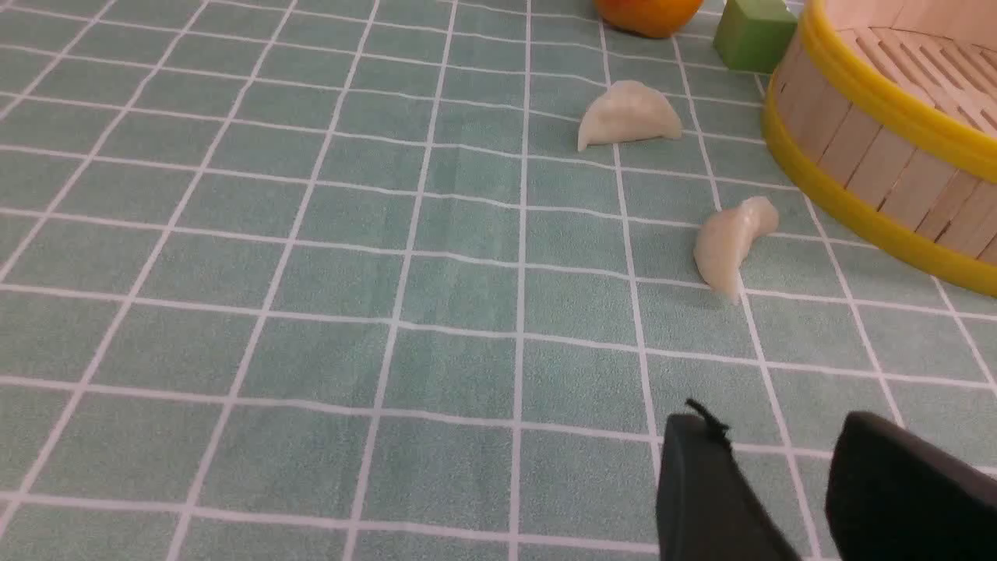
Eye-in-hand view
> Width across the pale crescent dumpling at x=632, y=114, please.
3.1cm
